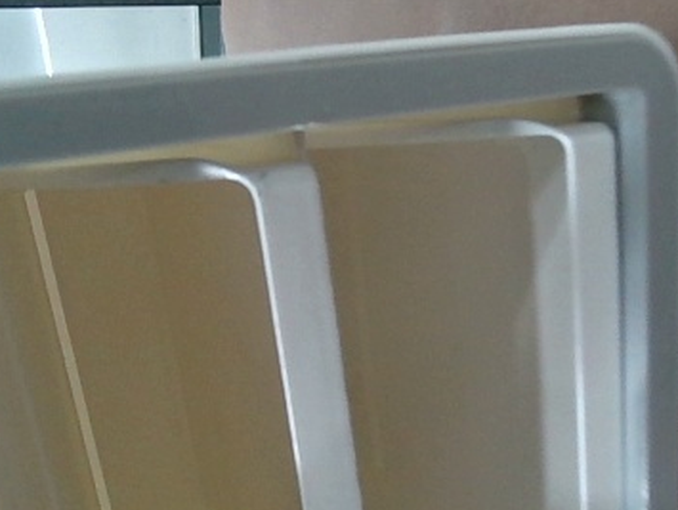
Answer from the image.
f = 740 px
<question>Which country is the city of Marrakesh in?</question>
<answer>Marrakesh is in Morocco.</answer>
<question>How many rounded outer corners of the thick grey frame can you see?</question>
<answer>Just one.</answer>
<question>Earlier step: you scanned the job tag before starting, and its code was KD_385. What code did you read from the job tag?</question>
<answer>The job tag's code was KD_385.</answer>
<question>Which is closest to the camera between the spot located at x=365, y=88 and the surface at x=568, y=411?</question>
<answer>The spot located at x=365, y=88.</answer>
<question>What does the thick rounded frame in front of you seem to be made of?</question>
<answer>It seems to be made of smooth plastic or painted metal.</answer>
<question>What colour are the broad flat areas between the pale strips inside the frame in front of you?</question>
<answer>They are tan or brownish.</answer>
